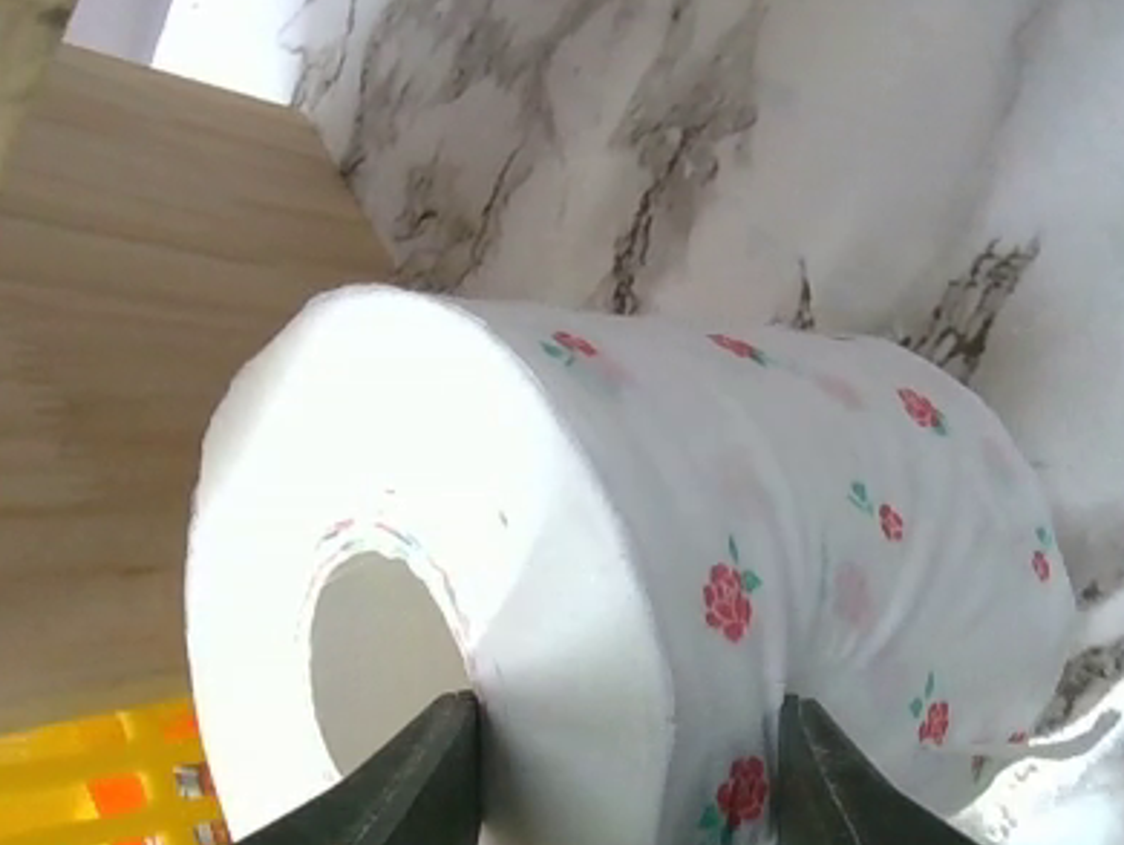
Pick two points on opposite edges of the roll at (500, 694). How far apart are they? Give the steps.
Actual size ~ 13.4 cm
Edge pixels: (191, 663), (994, 746)
Apparent size = sqrt((994 - 191)**2 + (746 - 663)**2) = 807 px
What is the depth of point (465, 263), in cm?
34.5
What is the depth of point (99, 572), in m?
0.223
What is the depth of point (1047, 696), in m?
0.218
